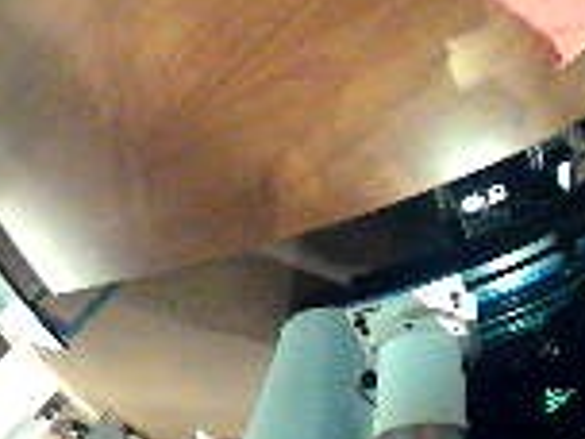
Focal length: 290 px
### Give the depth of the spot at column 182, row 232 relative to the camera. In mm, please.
257

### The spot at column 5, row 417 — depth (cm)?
336.9

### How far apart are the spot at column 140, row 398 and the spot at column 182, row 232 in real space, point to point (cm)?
379.2

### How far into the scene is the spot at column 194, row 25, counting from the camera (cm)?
15.8

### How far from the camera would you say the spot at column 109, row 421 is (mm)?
3940

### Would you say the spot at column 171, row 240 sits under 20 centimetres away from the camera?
No

